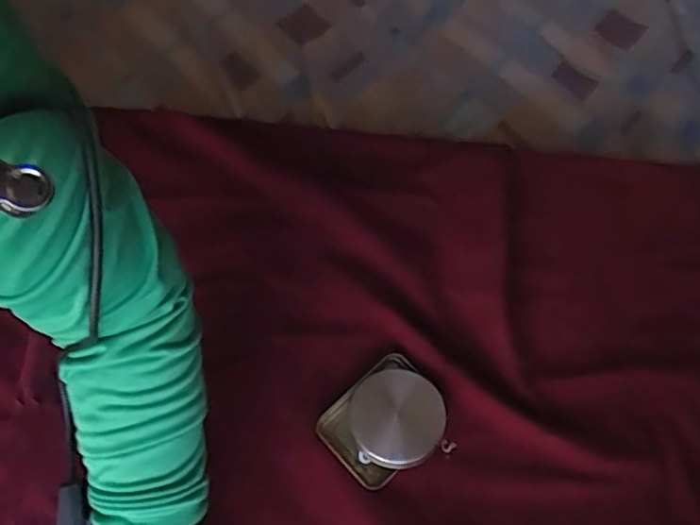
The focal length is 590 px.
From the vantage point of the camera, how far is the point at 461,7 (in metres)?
1.072

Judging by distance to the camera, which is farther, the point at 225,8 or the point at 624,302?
the point at 225,8

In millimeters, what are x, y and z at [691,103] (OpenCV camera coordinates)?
(570, -265, 982)

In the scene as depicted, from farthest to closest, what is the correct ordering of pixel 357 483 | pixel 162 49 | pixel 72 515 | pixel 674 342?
pixel 162 49 → pixel 674 342 → pixel 357 483 → pixel 72 515

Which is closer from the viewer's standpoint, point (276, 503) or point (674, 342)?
point (276, 503)

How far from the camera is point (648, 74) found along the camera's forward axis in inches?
39.35

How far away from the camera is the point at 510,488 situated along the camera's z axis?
481 millimetres

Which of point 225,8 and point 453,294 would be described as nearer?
point 453,294

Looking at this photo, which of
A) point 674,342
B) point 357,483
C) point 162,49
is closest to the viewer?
point 357,483

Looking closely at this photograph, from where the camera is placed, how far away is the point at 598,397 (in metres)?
0.503

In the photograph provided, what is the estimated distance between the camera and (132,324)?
345mm

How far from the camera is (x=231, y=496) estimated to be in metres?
0.476

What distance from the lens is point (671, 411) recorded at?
497 mm

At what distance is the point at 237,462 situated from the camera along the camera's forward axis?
0.487m

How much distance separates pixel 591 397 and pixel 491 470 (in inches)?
4.19

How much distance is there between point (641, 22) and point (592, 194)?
652 mm

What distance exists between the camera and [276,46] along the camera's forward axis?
103.0cm

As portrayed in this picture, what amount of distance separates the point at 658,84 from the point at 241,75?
2.330ft

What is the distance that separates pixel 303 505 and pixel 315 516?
13 millimetres

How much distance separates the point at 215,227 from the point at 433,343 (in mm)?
232

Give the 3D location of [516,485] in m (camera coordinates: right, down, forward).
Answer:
(0.136, 0.182, 0.481)

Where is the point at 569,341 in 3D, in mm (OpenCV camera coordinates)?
(202, 73, 543)

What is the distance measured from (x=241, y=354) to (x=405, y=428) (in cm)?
15.7
